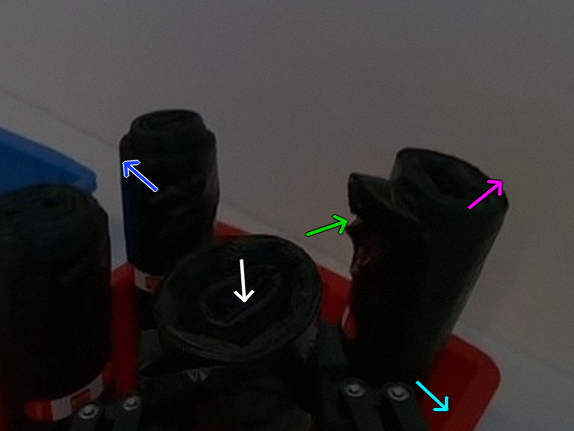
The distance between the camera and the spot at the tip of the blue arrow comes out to 25 cm.
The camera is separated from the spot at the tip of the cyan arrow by 28 cm.
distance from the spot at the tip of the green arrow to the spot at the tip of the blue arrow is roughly 22 cm
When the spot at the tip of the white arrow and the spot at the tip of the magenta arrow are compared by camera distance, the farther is the spot at the tip of the magenta arrow.
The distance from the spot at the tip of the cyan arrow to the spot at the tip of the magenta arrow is 14 cm.
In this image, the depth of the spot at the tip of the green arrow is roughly 44 cm.
